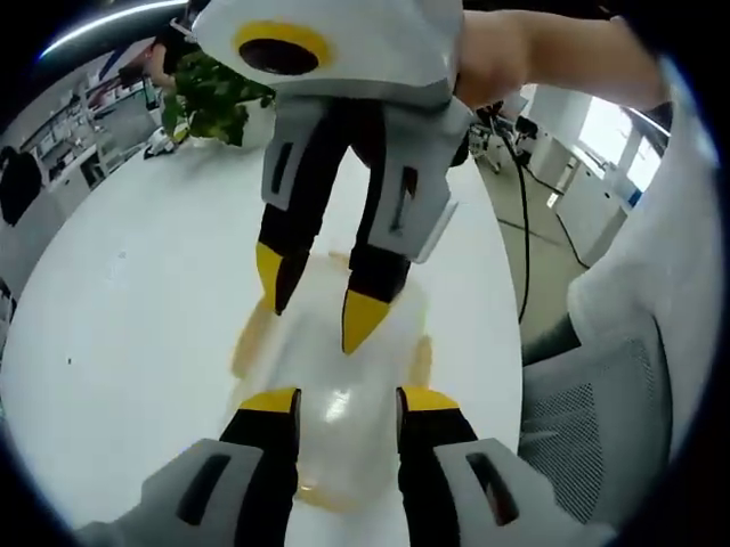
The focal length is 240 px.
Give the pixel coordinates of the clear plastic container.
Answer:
(342,419)

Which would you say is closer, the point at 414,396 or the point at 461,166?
the point at 414,396

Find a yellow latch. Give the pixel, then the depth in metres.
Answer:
(423, 356), 0.226 metres

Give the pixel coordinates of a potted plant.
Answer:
(211, 86)

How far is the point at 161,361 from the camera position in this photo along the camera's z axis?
18.5 centimetres

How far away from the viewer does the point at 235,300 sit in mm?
244

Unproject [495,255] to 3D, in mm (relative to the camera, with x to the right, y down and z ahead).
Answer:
(206, -30, 324)

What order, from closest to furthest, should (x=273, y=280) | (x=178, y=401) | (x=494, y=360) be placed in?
(x=273, y=280), (x=178, y=401), (x=494, y=360)

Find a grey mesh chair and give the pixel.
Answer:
(593, 422)

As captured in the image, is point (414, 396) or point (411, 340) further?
point (411, 340)

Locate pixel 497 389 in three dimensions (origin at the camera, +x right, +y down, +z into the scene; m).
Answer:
(0.147, 0.121, 0.205)

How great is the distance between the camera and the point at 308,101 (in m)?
0.08

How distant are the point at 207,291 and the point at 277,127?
0.739ft

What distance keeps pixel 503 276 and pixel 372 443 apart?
10.77 inches

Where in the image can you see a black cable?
[525, 217]

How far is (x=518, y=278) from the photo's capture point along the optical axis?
1373 millimetres

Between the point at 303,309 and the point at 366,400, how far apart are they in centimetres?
11.2

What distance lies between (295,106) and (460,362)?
0.831 ft

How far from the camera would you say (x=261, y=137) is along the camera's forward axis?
0.46m

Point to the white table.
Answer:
(126, 308)

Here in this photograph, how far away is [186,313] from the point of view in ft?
0.74

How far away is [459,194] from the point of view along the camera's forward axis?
1.359 ft

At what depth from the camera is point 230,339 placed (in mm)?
216
